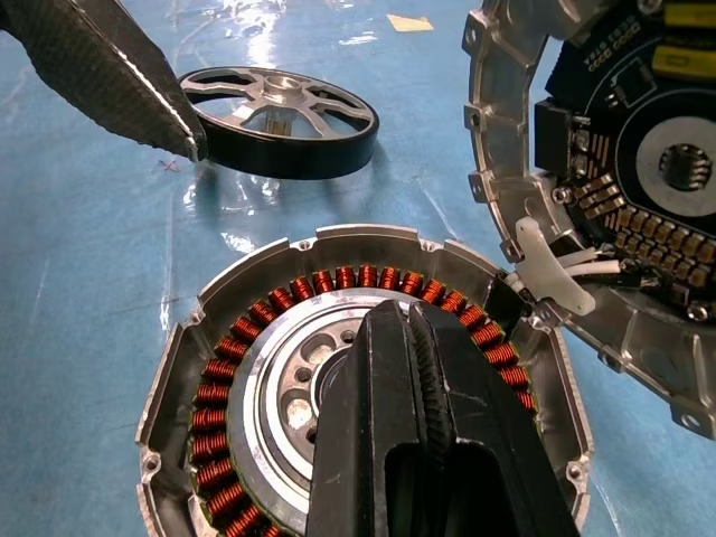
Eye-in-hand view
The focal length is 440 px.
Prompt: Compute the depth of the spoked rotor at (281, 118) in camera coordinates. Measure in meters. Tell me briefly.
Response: The range from the camera to the spoked rotor at (281, 118) is 0.185 meters.

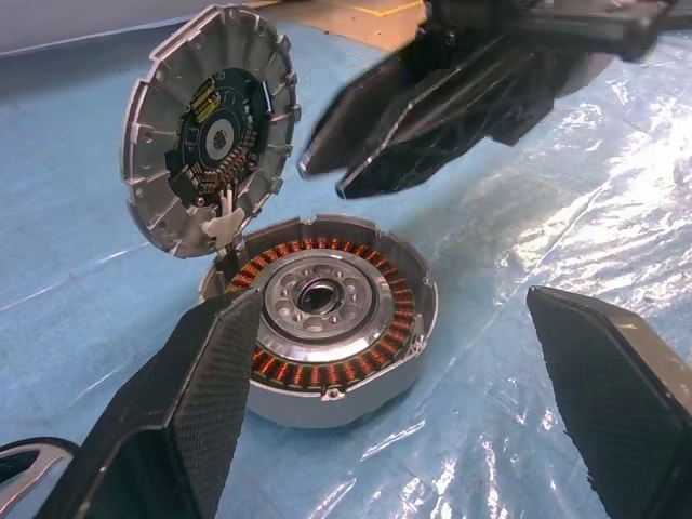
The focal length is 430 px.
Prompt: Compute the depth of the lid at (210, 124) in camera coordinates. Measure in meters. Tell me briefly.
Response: The range from the camera to the lid at (210, 124) is 0.141 meters.

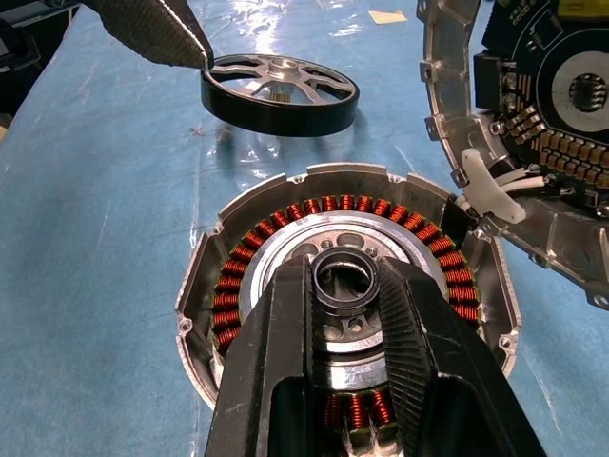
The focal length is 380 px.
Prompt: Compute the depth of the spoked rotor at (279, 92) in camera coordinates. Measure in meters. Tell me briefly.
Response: The range from the camera to the spoked rotor at (279, 92) is 0.199 meters.

